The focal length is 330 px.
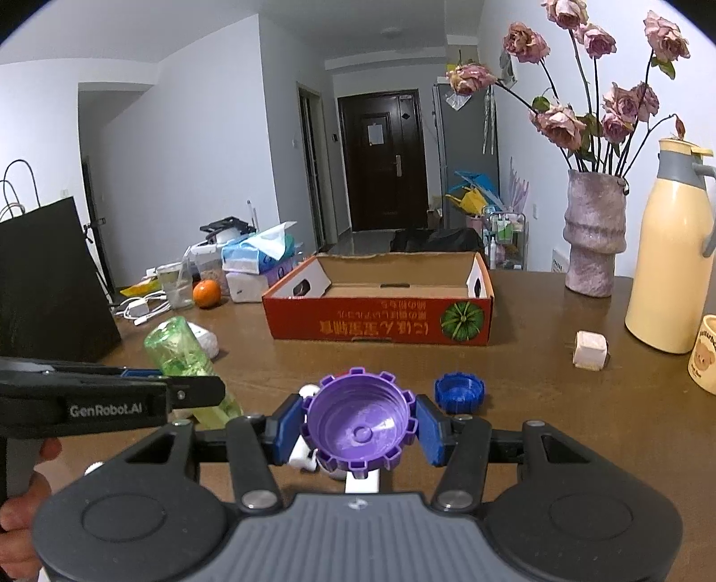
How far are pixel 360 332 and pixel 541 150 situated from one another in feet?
5.448

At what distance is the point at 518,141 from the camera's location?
6.085 feet

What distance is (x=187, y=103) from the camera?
2.409 meters

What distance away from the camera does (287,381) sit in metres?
0.407

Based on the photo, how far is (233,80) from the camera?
227.1cm

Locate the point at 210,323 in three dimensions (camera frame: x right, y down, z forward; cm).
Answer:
(-28.6, 0.0, 60.0)

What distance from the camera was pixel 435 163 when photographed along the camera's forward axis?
427.2 centimetres

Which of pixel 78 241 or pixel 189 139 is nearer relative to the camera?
pixel 78 241

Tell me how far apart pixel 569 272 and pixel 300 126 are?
3.475 metres

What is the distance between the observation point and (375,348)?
1.499ft

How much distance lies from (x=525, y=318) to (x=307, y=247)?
324.2 centimetres

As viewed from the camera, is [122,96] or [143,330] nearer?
[143,330]

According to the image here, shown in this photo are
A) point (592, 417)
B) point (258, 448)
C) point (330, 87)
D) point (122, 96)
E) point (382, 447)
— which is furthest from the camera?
point (330, 87)

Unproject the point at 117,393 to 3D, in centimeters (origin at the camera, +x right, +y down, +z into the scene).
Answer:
(-9.0, 2.6, 9.9)

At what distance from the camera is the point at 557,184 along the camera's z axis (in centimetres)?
128.4

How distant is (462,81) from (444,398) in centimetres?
44.0

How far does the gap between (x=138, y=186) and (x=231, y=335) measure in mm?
3637

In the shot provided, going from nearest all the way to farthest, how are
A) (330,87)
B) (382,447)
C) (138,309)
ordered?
(382,447)
(138,309)
(330,87)

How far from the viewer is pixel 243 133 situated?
8.232ft

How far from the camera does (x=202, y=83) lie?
7.551ft

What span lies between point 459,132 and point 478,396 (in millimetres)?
3008

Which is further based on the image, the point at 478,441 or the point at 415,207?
the point at 415,207

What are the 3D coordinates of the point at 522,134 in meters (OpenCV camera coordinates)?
(1.063, -1.229, 1.727)
